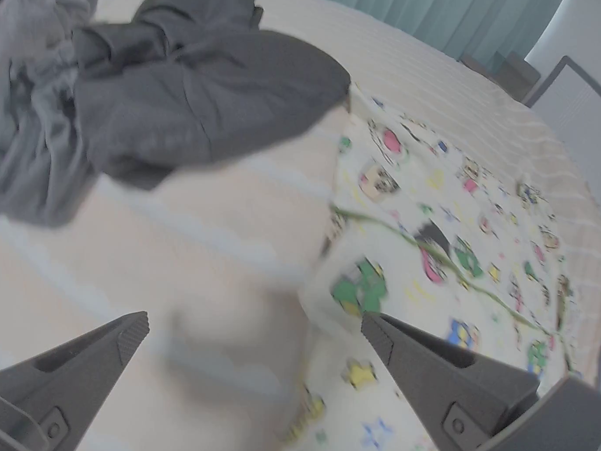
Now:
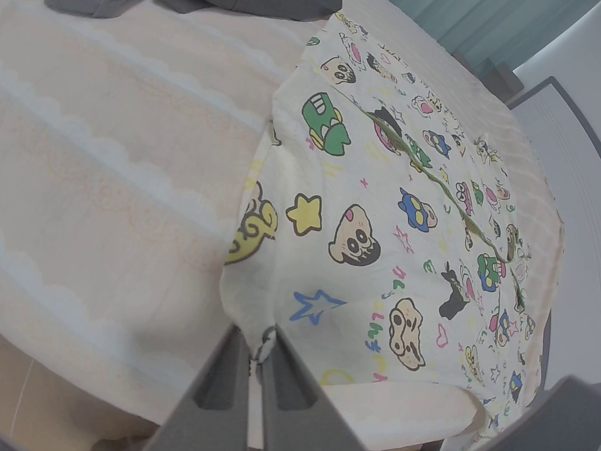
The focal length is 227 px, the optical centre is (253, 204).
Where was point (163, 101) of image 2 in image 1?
[151, 388]
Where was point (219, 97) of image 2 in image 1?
[214, 363]
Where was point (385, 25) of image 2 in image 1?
[396, 69]
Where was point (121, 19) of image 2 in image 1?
[76, 229]
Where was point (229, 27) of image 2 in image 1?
[212, 204]
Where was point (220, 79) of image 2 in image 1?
[212, 328]
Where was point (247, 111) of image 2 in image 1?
[251, 373]
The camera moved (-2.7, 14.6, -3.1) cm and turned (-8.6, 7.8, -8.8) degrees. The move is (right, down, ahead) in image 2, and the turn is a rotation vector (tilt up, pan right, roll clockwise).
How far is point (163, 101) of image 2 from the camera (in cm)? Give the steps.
In image 1: (151, 388)
Lens distortion: too large to triangulate
Estimated depth ≈ 13.6 cm
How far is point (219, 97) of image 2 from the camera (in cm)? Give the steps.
In image 1: (214, 363)
Lens distortion: too large to triangulate
Estimated depth ≈ 15.3 cm
